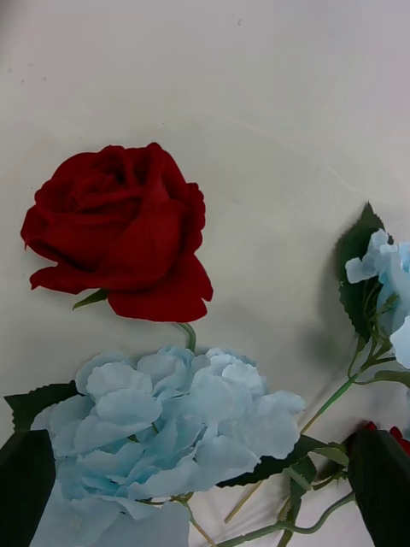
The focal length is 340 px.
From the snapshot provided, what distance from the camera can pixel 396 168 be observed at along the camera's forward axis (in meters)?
0.26

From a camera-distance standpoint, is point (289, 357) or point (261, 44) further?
point (289, 357)

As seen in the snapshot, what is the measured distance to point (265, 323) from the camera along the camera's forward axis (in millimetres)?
257

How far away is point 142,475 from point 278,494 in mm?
221

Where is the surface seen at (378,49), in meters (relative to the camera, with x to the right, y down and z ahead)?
(0.119, -0.153, 0.225)

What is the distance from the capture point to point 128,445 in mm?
172

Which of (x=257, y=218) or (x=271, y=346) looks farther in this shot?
(x=271, y=346)

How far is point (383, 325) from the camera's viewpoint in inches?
9.97

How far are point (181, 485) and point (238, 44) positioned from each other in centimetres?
23.8

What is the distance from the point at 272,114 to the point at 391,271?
13.6 cm

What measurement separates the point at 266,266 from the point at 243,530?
0.27 metres

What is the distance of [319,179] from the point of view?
237 mm

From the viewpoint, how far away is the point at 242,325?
25.0 centimetres

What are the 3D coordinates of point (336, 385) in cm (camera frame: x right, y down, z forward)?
(12.2, 10.3, 30.7)

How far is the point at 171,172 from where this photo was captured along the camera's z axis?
0.16 meters

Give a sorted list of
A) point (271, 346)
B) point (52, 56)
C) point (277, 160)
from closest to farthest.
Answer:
1. point (52, 56)
2. point (277, 160)
3. point (271, 346)

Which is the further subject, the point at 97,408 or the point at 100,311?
the point at 100,311

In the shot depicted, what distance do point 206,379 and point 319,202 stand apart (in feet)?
0.49

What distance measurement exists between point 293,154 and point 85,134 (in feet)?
0.43

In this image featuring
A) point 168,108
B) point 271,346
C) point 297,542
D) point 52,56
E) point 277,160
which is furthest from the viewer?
point 297,542

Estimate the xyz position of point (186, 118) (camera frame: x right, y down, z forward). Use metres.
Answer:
(-0.010, -0.090, 0.194)

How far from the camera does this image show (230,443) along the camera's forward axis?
174 millimetres

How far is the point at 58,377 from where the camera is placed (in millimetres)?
211
